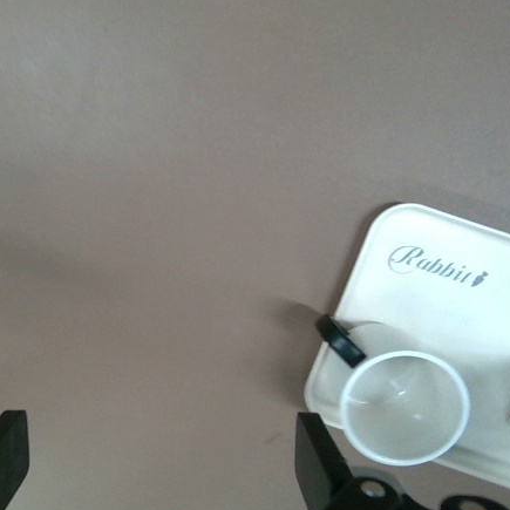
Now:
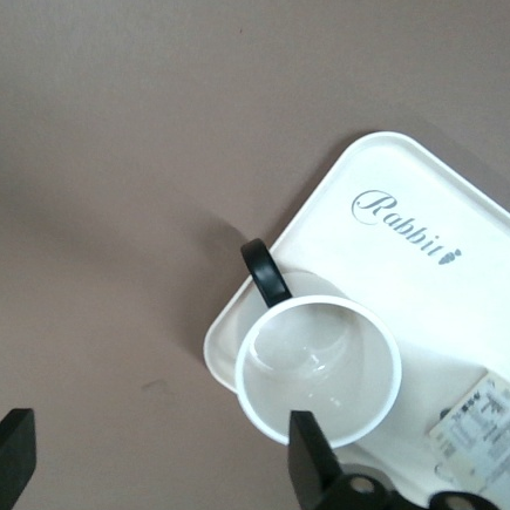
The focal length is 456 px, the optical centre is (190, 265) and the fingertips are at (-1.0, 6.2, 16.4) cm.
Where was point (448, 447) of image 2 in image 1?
out of view
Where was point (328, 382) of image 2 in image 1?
[412, 402]
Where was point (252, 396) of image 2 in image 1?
[355, 429]
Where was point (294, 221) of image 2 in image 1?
[348, 287]
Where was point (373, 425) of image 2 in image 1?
[462, 426]
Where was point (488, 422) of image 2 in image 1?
out of view
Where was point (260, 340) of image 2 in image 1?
[354, 387]
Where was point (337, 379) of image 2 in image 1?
[418, 398]
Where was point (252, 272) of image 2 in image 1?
[331, 345]
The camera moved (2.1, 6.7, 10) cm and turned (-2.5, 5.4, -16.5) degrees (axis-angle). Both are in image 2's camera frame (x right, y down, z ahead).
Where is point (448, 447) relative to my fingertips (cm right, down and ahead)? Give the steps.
In image 1: out of view, so can't triangulate
Depth ≈ 32.2 cm
Right of the camera ≈ 18.5 cm
Down from the camera ≈ 13.0 cm
Offset = (right, down, depth) - fingertips = (18.5, 13.0, 32.2) - (-1.0, 6.2, 16.4) = (19.5, 6.8, 15.8) cm
Between the fingers? no
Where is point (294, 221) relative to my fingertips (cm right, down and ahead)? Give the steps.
In image 1: (348, 287)
Lens distortion: small
Corrected for the turn = (348, 287) rotated by (2.5, -5.4, 16.5) degrees = (292, 304)
Disparity in y = 304 - 221 = 83 px
Pixels from centre = 304 - 265 = 39 px
Depth = (focal length * move down - pixels from centre * move ahead) / disparity = (456 * 6.7 - 39 * 10) / 83 = (3055.2 - 390) / 83 = 2665.2 / 83 = 32.1 cm
Right of the camera = (x - centre x) * depth / focal length = (294 - 190) * 32.1 / 456 = 7.3 cm
Down from the camera = (y - centre y) * depth / focal length = (221 - 265) * 32.1 / 456 = -3.1 cm
Offset = (right, down, depth) - fingertips = (7.3, -3.1, 32.1) - (-1.0, 6.2, 16.4) = (8.3, -9.3, 15.7) cm
Between the fingers? no
